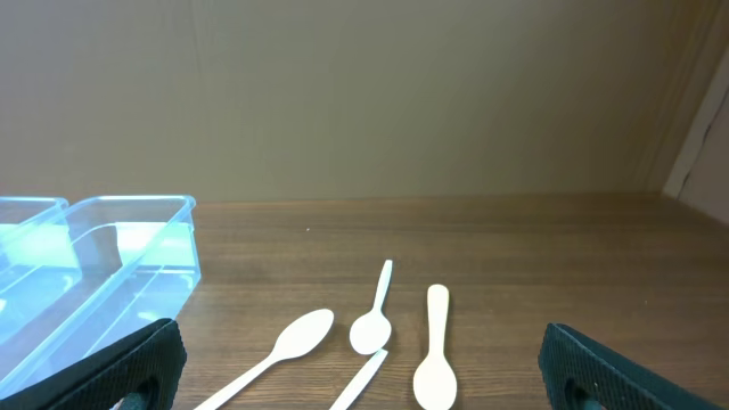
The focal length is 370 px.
Compute the distance from the fingertips to the white spoon near (300, 337).

About 269 mm.

